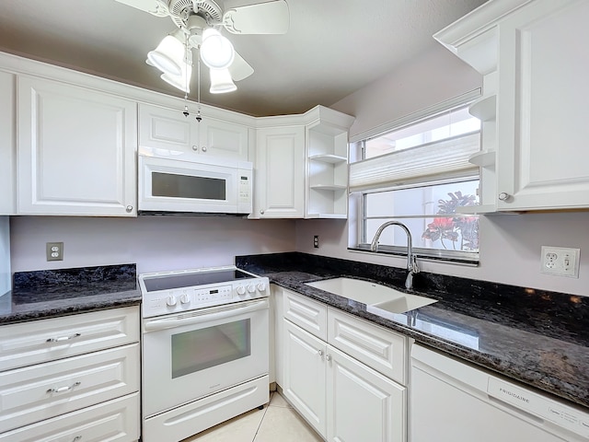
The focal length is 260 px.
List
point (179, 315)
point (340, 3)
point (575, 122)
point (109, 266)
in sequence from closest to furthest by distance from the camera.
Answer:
point (575, 122) < point (340, 3) < point (179, 315) < point (109, 266)

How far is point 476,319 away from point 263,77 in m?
1.98

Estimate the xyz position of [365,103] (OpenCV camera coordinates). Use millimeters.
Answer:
(566, -932, 2070)

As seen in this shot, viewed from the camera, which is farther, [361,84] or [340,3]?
[361,84]

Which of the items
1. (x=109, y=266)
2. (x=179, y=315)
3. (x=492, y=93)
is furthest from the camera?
(x=109, y=266)

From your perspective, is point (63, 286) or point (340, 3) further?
point (63, 286)

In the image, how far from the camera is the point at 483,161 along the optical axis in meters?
1.20

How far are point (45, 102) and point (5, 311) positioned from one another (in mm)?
1088

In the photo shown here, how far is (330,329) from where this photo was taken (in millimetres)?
1405

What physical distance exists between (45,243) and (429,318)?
89.1 inches

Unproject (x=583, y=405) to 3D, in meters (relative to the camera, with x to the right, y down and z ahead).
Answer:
(0.70, 0.45, 0.63)

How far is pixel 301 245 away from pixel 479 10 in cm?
210

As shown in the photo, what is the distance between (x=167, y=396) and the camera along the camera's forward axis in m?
1.51

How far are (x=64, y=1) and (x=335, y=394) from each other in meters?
2.38

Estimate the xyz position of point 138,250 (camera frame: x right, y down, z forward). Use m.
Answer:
(-1.18, 0.23, 1.98)

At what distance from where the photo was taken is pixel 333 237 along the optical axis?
2.33m

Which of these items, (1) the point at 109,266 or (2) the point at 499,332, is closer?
(2) the point at 499,332

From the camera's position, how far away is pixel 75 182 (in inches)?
59.5

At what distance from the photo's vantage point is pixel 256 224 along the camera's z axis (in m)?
2.51

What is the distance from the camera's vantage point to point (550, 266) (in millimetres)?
1144

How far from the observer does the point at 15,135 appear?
1369 millimetres

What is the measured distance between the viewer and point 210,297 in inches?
63.9

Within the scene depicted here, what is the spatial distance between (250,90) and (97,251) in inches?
66.0
